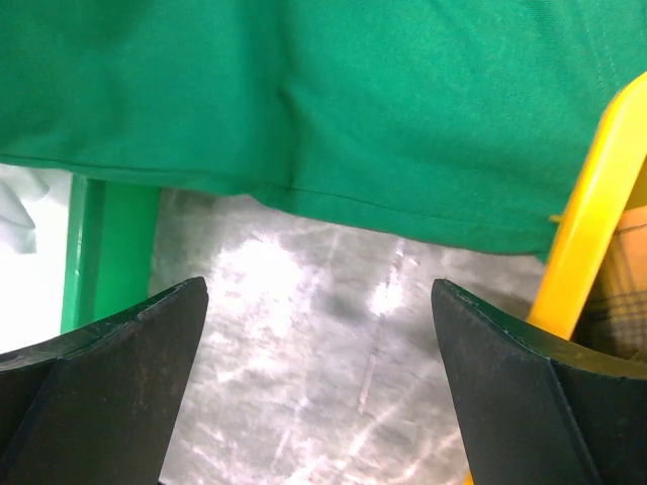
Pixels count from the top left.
Which side would I find the t-shirt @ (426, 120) on relative to my fingers, left or right? right
find the forward offset of the t-shirt from the fingertips along the approach axis
Round it. 7 cm
